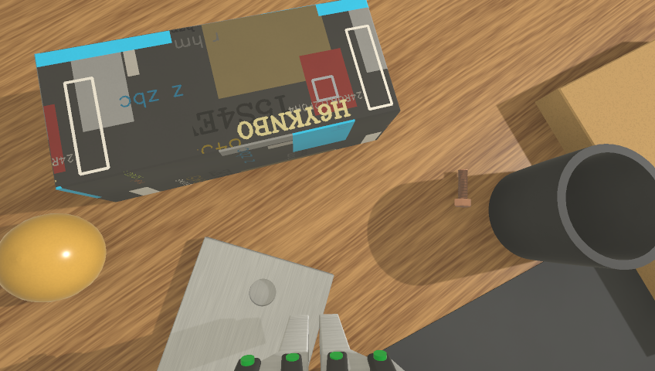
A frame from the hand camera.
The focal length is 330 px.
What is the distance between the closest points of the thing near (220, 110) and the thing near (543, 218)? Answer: approximately 3.2 inches
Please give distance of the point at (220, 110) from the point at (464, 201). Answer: approximately 5.8 inches
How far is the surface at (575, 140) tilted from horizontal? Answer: approximately 90°
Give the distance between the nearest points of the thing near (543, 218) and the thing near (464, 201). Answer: approximately 0.5 inches
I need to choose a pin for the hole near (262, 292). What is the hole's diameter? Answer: approximately 0.6 inches
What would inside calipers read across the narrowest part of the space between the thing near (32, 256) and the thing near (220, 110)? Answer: approximately 0.5 inches
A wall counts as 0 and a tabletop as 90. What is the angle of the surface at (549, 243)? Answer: approximately 0°
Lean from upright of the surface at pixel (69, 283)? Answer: approximately 27°
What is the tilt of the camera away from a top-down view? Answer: approximately 11°
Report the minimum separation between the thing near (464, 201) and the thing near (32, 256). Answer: approximately 7.8 inches
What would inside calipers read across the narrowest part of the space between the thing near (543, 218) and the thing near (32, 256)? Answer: approximately 8.6 inches
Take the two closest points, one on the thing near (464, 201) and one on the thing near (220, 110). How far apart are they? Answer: approximately 2.2 inches
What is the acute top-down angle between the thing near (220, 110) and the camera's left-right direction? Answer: approximately 15°
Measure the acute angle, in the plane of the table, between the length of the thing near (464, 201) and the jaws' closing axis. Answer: approximately 85°
